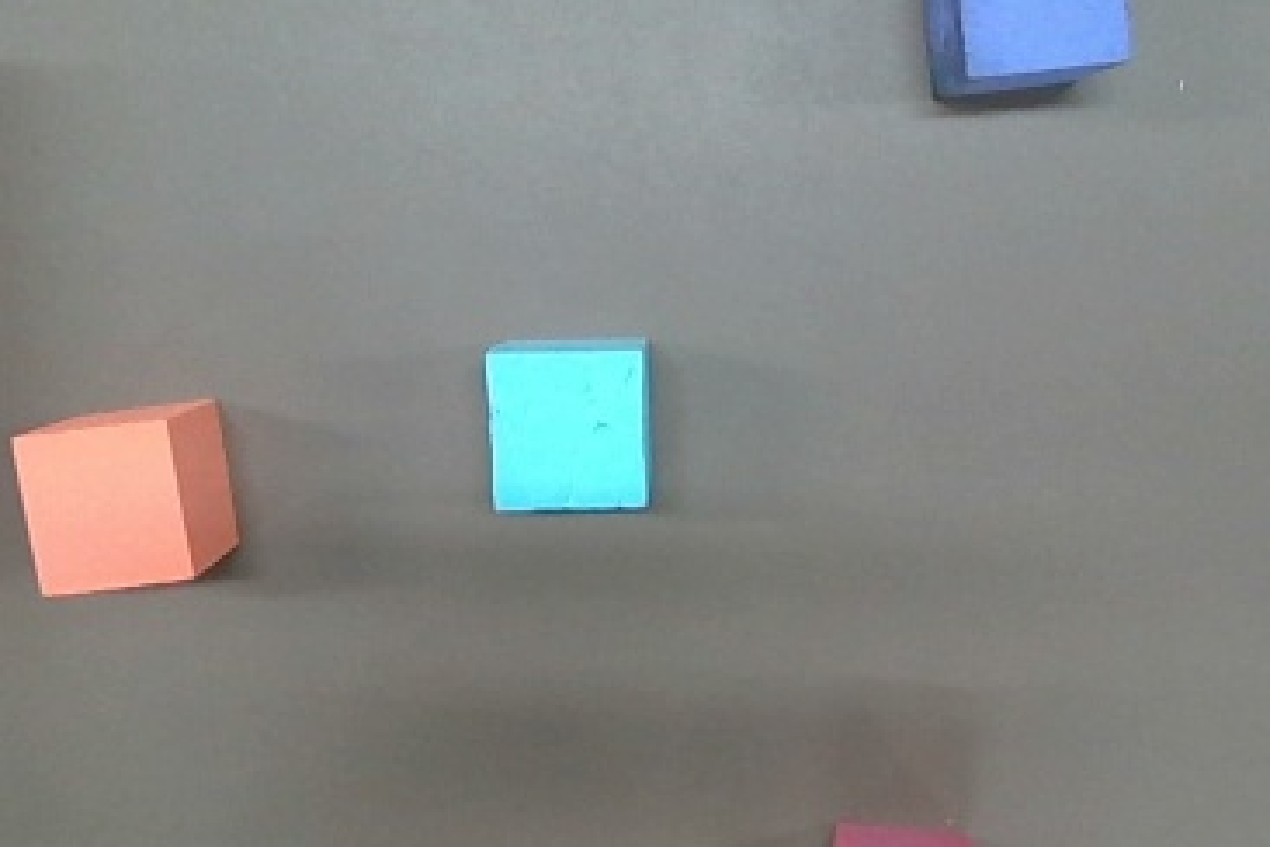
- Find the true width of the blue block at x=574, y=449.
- Around 57 millimeters across.
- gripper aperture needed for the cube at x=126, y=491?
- Maybe 79 millimeters.
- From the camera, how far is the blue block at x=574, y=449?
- 498 millimeters or so.
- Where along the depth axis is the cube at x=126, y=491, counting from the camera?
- Close to 501 millimeters.
